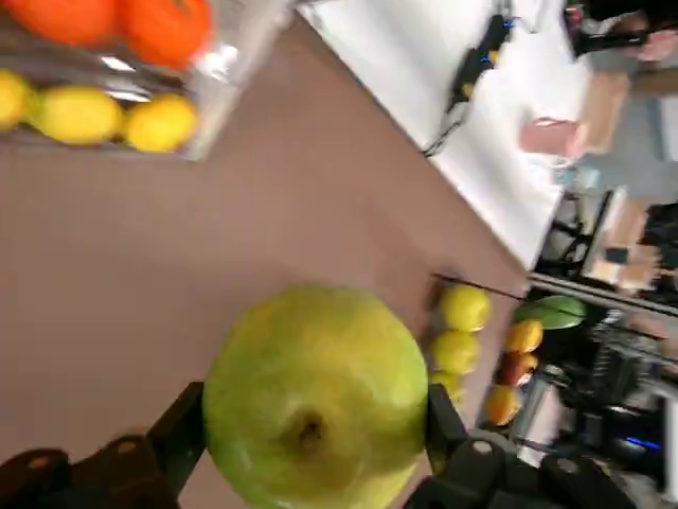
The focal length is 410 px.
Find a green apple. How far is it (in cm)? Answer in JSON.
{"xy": [314, 400], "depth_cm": 11.6}
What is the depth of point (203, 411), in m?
0.128
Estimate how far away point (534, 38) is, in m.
1.081
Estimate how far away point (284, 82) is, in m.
0.591
